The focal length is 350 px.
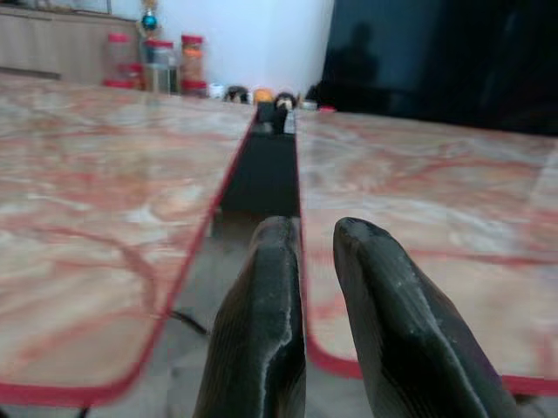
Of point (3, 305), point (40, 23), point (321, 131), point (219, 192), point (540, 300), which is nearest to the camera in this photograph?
point (3, 305)

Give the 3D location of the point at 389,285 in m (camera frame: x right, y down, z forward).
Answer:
(0.021, 0.015, 0.065)

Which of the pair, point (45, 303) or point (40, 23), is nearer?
point (45, 303)

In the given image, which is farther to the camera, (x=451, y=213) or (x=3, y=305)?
(x=451, y=213)

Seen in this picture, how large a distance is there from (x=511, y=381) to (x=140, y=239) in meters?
0.306

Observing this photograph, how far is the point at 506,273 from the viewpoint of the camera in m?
0.342

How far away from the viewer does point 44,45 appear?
1.067 m

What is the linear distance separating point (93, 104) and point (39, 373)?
721 mm

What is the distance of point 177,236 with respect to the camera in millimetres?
333

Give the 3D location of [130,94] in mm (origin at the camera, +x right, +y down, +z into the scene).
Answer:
(-377, -281, 889)

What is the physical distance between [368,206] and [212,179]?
0.673 ft

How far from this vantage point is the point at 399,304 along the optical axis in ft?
0.203

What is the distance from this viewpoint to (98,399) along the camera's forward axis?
0.637 feet

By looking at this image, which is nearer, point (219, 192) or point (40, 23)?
point (219, 192)

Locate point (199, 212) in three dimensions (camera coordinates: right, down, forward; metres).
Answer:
(-0.086, 0.009, 0.378)

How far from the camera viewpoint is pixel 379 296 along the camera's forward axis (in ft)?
0.213

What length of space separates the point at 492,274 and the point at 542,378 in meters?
0.117

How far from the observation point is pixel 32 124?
1.949 feet

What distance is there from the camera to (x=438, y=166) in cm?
65.0

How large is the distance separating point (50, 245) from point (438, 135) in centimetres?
87.5

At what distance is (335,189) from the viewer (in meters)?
0.487

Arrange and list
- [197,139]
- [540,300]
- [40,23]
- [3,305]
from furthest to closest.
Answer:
[40,23] → [197,139] → [540,300] → [3,305]

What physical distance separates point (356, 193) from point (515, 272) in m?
0.205
